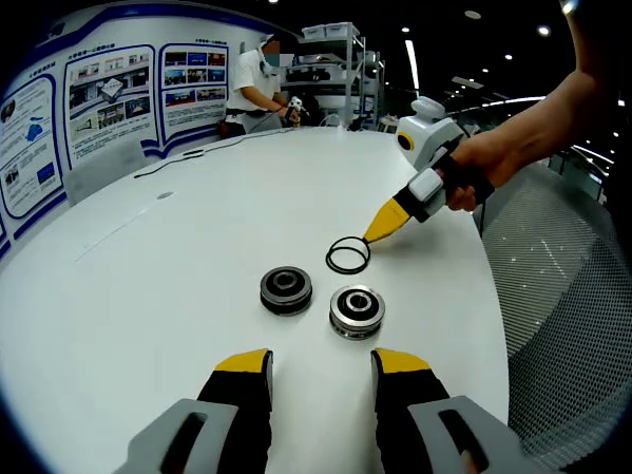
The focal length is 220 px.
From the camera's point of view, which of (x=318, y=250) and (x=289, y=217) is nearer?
(x=318, y=250)

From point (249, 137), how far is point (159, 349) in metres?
1.228

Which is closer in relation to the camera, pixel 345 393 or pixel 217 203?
pixel 345 393

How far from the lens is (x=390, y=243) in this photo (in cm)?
25.9

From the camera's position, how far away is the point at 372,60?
8.123ft

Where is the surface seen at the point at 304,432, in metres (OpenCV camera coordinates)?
(-0.007, 0.113, 0.093)

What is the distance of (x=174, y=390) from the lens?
0.104m

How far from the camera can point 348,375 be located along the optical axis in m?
0.127

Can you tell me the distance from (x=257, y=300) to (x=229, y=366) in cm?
10.3

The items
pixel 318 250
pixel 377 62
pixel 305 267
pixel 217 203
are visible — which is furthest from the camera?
pixel 377 62

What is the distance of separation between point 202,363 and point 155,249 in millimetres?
190

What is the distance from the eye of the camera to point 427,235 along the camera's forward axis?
27.4cm

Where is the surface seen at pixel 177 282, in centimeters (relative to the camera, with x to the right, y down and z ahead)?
(-14.3, 4.5, 19.6)

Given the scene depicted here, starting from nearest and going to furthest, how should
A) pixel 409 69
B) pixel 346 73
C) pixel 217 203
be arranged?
pixel 217 203 < pixel 346 73 < pixel 409 69

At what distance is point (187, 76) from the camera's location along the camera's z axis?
5.200 ft

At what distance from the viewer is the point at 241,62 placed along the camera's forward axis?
1.102m

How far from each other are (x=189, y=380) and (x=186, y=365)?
0.043 ft

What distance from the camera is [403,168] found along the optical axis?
58.0 centimetres

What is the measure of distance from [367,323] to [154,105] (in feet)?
7.981

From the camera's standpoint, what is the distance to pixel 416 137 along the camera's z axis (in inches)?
8.84

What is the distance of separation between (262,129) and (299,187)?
1364 mm

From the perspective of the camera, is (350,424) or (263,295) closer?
(350,424)

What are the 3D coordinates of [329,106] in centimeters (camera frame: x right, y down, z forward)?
(16.5, -162.9, 243.6)
